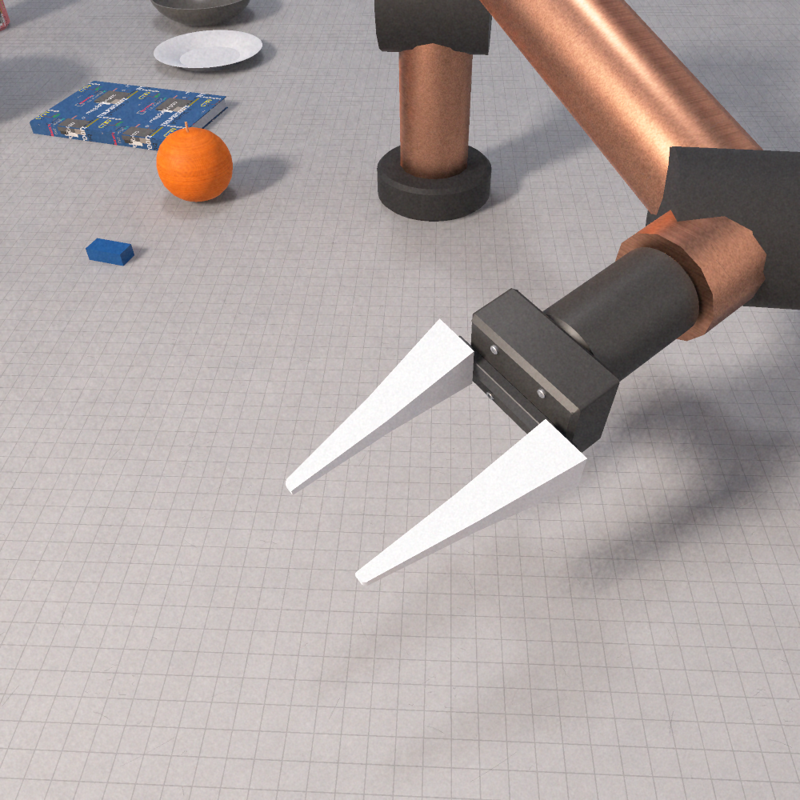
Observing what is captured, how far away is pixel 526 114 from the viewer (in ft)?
3.071

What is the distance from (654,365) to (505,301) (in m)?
0.254

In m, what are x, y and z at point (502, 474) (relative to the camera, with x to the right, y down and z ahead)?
(0.048, 0.035, 0.355)

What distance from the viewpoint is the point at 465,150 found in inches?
29.34

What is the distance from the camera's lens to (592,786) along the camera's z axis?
0.370m

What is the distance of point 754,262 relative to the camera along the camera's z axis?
40.3cm

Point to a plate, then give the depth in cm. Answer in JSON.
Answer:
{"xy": [208, 50], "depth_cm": 110.7}

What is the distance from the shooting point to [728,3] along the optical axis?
1237 mm

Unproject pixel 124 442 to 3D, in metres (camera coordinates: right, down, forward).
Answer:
(-0.197, 0.031, 0.542)

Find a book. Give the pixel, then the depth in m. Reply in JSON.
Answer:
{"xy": [127, 114], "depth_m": 0.920}

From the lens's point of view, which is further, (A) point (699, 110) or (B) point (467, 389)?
(B) point (467, 389)

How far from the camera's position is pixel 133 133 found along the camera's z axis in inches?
34.71

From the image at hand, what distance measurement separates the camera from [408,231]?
74.3cm

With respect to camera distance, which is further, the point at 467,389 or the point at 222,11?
the point at 222,11

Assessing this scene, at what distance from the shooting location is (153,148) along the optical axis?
879 millimetres

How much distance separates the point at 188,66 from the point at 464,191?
536 mm

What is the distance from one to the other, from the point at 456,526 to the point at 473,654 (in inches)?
4.41

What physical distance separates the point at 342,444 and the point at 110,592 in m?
0.189

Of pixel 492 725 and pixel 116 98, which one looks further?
pixel 116 98
